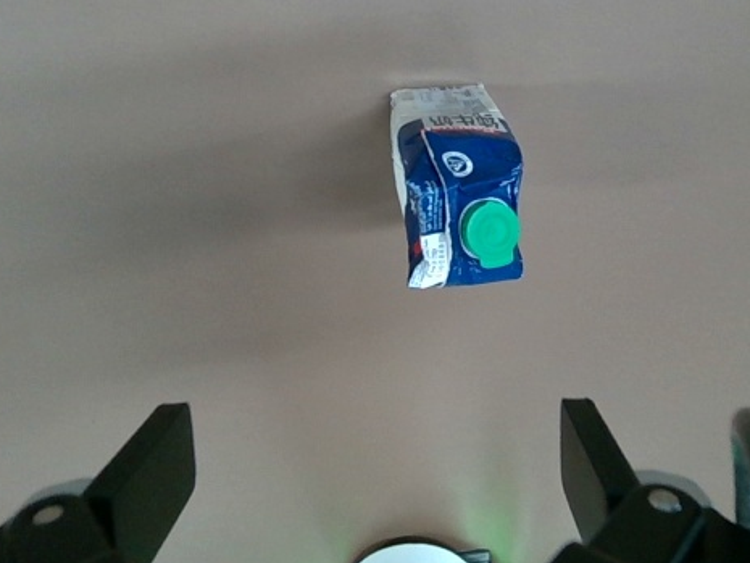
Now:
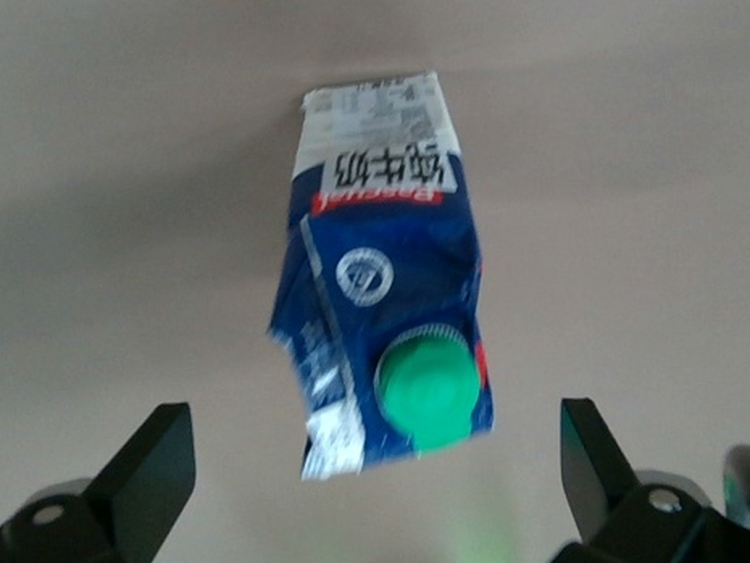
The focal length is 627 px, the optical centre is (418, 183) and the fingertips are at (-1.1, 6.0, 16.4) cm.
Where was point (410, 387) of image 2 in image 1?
[481, 226]
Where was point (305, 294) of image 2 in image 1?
[426, 166]
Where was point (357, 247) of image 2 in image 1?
[451, 150]
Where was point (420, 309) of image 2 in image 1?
[488, 182]
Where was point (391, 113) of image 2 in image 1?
[456, 102]
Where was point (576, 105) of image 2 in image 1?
[582, 115]
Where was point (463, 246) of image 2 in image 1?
[513, 155]
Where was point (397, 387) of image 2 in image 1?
[473, 225]
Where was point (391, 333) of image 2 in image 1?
[470, 196]
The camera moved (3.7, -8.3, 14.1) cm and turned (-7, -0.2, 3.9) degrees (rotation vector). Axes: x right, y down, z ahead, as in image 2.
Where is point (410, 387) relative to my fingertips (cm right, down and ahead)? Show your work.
Match in image 1: (481, 226)
Lens distortion: small
With the camera's turn undone = (481, 226) rotated by (7, 0.2, -3.9) degrees = (483, 145)
Parallax in y = 145 - 387 = -242 px
Pixels from centre = 145 - 183 = -38 px
Depth = (focal length * move down - pixels from centre * move ahead) / parallax = (627 * (-8.3) - (-38) * 14.1) / (-242) = (-5204.1 - (-535.8)) / (-242) = -4668.3 / (-242) = 19.3 cm
Right of the camera = (x - centre x) * depth / focal length = (410 - 418) * 19.3 / 627 = -0.2 cm
Down from the camera = (y - centre y) * depth / focal length = (387 - 183) * 19.3 / 627 = 6.3 cm
From the fingertips = (right, down, depth) - fingertips = (-0.2, 6.3, 19.3) - (-1.1, 6.0, 16.4) = (0.9, 0.3, 2.9) cm
If I closed now, would that point be between the fingertips? no
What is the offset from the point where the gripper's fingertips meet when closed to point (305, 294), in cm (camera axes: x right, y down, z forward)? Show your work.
Match in image 1: (426, 166)
Lens distortion: small
With the camera's turn undone = (426, 166) rotated by (7, 0.2, -3.9) degrees = (424, 88)
Parallax in y = 88 - 294 = -206 px
Pixels from centre = 88 - 183 = -95 px
Depth = (focal length * move down - pixels from centre * move ahead) / parallax = (627 * (-8.3) - (-95) * 14.1) / (-206) = (-5204.1 - (-1339.5)) / (-206) = -3864.6 / (-206) = 18.8 cm
Right of the camera = (x - centre x) * depth / focal length = (305 - 418) * 18.8 / 627 = -3.4 cm
Down from the camera = (y - centre y) * depth / focal length = (294 - 183) * 18.8 / 627 = 3.3 cm
From the fingertips = (right, down, depth) - fingertips = (-3.4, 3.3, 18.8) - (-1.1, 6.0, 16.4) = (-2.3, -2.7, 2.4) cm
If I closed now, would that point be between the fingertips? no
